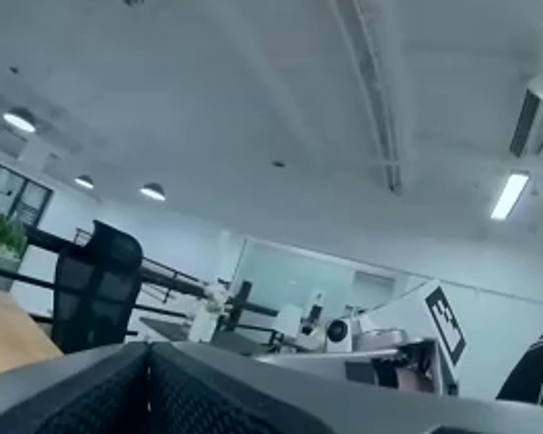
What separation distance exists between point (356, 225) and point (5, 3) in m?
6.09

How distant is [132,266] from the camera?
1.34m

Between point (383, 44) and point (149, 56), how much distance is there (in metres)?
2.52

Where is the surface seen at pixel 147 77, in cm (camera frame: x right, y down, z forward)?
(-148.8, -182.5, 352.9)

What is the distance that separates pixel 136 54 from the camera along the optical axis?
3168 millimetres

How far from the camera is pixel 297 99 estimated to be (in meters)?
3.77

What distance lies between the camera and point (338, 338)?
24.6 centimetres

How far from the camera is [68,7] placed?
7.900 feet

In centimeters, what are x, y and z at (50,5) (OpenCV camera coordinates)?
(-220.5, -239.1, 233.3)

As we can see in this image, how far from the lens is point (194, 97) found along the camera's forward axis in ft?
12.80

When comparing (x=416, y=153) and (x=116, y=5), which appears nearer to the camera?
(x=116, y=5)

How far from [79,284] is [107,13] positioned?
9.975 ft

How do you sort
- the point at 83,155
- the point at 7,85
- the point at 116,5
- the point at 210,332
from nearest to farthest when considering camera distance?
the point at 210,332
the point at 116,5
the point at 7,85
the point at 83,155

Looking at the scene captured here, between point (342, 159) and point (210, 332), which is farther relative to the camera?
point (342, 159)

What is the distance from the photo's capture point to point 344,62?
3119 mm

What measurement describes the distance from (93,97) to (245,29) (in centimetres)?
267.1

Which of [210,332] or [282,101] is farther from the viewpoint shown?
[282,101]

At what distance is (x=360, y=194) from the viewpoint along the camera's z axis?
18.268 feet

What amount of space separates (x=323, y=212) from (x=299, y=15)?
11.513 ft

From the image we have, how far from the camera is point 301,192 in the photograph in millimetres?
5662

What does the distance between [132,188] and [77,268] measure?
5.03 m

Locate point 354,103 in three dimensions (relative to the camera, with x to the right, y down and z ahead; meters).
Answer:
(1.019, -1.278, 3.699)

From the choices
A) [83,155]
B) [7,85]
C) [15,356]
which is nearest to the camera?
[15,356]
